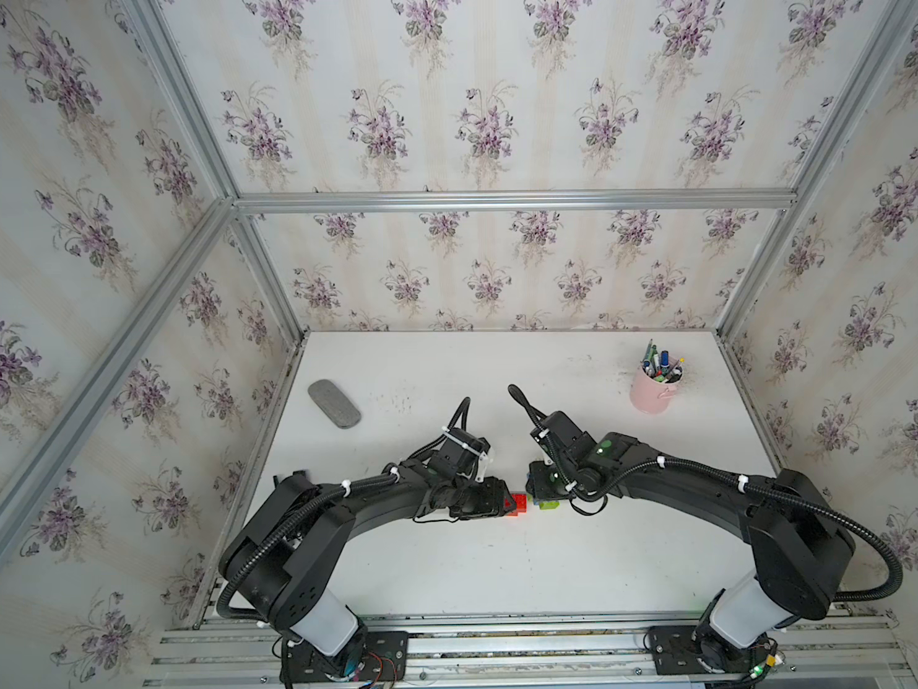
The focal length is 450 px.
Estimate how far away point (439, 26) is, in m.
0.768
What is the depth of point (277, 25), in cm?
74.9
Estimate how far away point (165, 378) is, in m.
0.784
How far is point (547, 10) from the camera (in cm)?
75.6
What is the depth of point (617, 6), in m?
0.751
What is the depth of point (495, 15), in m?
0.757
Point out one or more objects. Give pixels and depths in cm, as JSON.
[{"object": "pink pen cup", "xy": [653, 383], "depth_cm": 97.9}, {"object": "grey oval eraser", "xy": [331, 399], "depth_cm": 104.0}, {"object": "aluminium mounting rail", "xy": [447, 650], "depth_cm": 75.7}]
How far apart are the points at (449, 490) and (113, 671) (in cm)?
56.2
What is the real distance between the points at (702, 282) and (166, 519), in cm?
125.5
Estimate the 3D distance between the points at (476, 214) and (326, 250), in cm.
36.3
